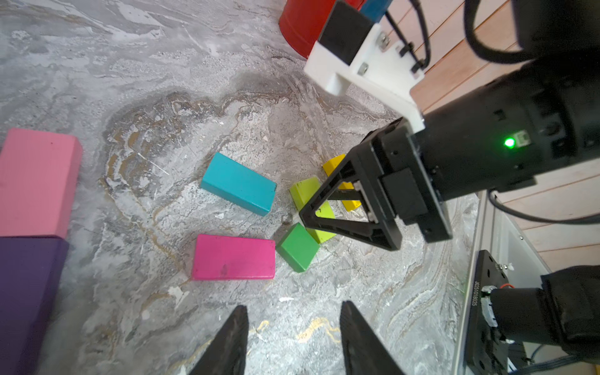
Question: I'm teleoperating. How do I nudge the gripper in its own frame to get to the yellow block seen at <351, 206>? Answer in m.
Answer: Right: 0.064m, down: 0.034m and forward: 0.144m

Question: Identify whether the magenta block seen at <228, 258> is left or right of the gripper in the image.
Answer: Left

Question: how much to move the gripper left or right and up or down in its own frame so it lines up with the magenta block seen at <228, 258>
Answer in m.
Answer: Left: 0.048m and down: 0.021m

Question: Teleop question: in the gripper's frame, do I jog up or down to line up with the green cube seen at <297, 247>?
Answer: Down

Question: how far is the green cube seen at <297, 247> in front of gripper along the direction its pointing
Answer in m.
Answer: 0.079m

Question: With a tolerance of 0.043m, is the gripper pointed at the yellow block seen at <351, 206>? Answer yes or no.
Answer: No

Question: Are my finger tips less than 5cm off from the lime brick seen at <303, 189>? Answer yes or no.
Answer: No

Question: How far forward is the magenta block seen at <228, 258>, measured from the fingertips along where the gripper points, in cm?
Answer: 5.3cm

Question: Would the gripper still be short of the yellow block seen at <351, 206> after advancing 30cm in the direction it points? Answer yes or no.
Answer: No

